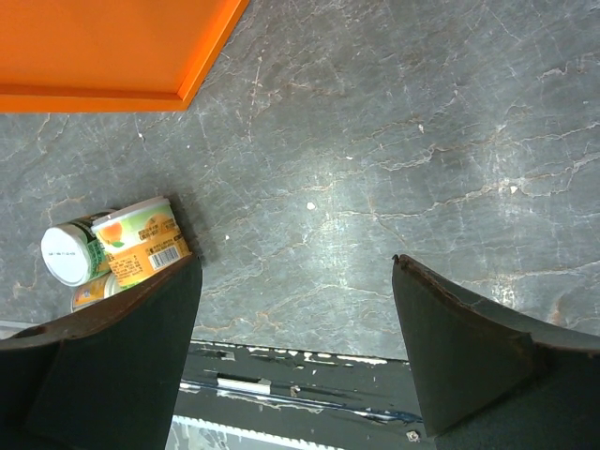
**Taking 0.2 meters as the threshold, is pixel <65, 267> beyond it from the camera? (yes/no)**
yes

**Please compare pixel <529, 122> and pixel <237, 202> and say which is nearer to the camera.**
pixel <529, 122>

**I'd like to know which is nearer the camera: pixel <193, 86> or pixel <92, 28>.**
pixel <92, 28>

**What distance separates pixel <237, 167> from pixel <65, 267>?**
0.207 meters

